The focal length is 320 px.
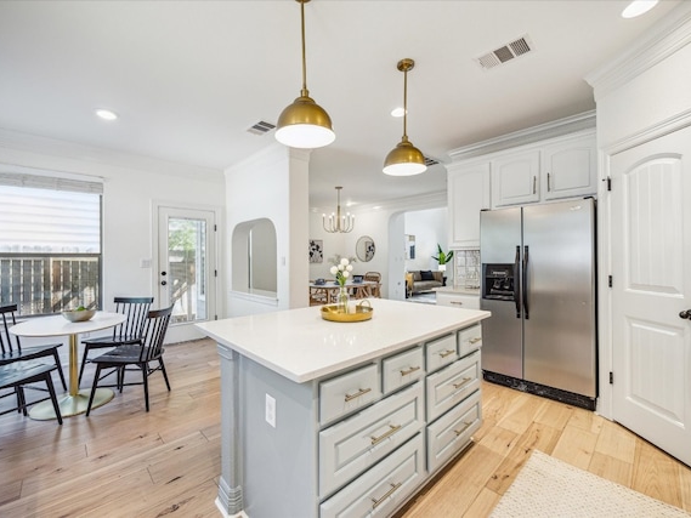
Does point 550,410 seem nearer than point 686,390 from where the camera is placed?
No

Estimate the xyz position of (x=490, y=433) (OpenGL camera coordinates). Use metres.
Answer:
(1.04, -1.26, -2.33)

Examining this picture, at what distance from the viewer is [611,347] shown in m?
2.46

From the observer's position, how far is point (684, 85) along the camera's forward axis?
1908mm

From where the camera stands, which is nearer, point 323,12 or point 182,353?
point 323,12

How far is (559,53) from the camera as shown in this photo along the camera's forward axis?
7.25 ft

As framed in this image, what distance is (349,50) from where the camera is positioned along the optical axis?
2153mm

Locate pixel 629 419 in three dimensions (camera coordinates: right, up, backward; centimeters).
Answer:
(203, -115, -232)

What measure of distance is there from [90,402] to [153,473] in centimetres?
114

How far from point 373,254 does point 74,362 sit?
6.65m

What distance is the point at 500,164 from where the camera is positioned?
3547 mm

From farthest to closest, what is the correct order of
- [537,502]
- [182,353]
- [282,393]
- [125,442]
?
1. [182,353]
2. [125,442]
3. [537,502]
4. [282,393]

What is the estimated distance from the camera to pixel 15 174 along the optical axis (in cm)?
353

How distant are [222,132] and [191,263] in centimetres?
224

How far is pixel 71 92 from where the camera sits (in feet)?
8.74

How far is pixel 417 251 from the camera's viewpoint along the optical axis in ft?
37.7

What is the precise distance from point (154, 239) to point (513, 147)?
473 centimetres

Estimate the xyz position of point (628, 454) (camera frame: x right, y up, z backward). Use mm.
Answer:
(1805, -1249, -2071)

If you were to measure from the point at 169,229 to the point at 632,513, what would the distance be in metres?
5.26

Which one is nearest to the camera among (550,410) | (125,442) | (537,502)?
(537,502)

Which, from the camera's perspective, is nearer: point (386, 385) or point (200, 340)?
point (386, 385)

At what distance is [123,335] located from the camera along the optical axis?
11.6ft

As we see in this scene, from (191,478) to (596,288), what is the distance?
3178 millimetres
